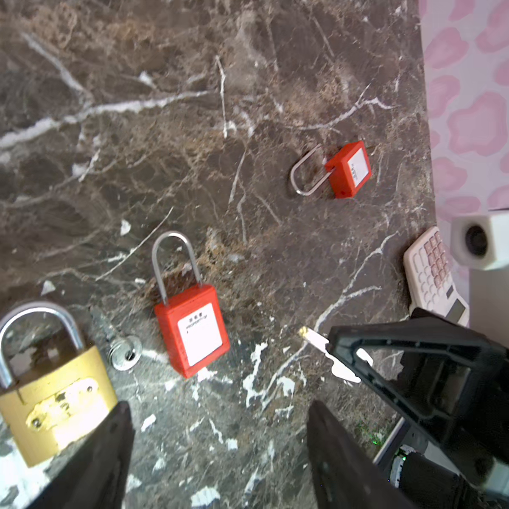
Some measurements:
the brass padlock at pixel <55, 397> L-R distance from jaws (meters; positive means right) ... -0.079
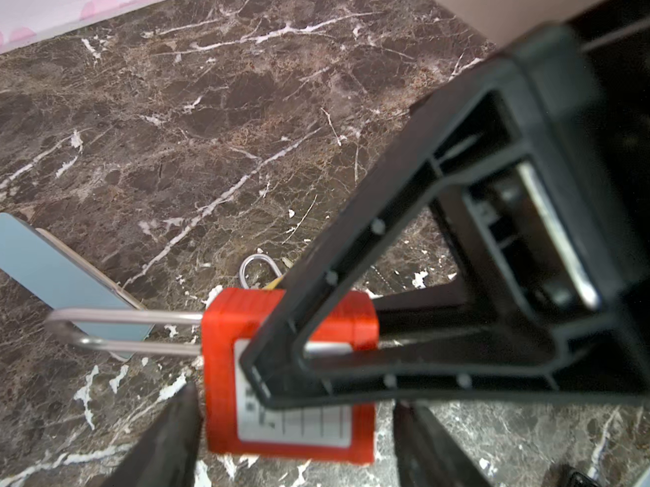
the red padlock at pixel <225, 332> L-R distance from jaws (meters; use signs: + is right) ... -0.017
